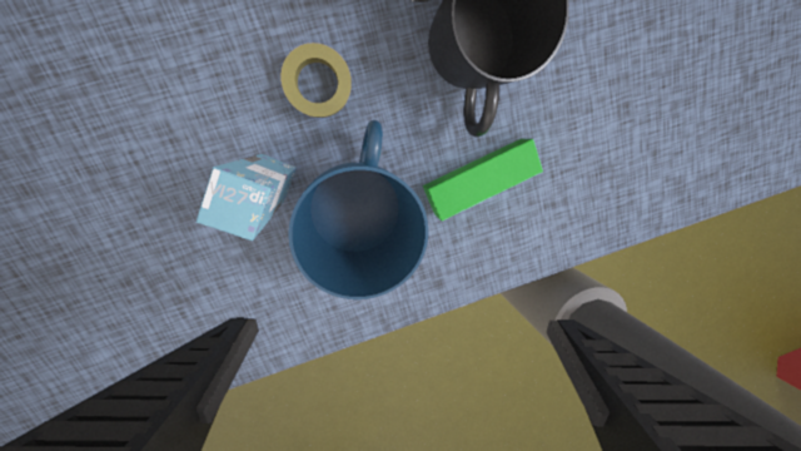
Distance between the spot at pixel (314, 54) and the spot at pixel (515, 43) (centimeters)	16.3
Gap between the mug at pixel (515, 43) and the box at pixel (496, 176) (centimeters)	2.9
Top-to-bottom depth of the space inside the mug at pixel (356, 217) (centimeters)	7.9
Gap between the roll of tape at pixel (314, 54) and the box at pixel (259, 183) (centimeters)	4.4
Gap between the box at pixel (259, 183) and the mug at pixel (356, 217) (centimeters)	1.3
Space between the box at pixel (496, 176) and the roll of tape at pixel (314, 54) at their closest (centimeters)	9.6
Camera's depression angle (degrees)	72
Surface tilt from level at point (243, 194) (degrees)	0
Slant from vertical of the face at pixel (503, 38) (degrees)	90
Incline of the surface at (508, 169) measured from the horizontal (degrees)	0
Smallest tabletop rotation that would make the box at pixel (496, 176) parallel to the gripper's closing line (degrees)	24
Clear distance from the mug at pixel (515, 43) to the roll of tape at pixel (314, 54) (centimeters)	6.7
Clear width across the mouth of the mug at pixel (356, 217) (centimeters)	8.9
